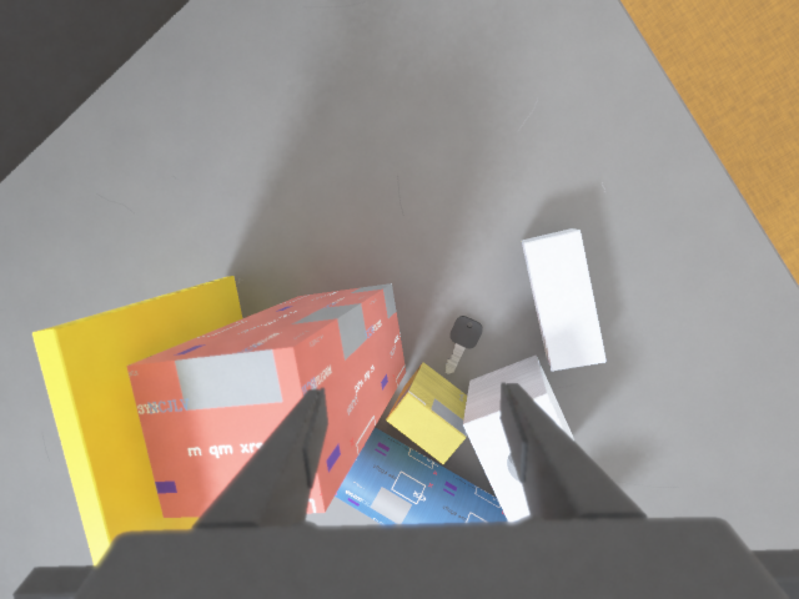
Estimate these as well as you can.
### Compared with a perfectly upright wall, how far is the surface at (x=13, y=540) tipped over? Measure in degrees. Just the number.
90

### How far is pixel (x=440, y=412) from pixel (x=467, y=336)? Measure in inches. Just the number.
2.6

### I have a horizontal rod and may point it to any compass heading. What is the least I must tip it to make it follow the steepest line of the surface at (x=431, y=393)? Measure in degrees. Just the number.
90

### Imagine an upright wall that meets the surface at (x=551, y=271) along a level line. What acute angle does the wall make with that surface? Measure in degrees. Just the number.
90

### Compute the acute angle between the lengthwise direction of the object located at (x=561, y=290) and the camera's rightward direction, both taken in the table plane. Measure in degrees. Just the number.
76

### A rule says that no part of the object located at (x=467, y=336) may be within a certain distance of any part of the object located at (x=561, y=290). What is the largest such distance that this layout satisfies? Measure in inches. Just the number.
1.5

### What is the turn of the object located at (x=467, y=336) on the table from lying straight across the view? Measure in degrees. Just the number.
67

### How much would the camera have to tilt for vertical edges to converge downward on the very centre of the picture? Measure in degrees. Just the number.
15

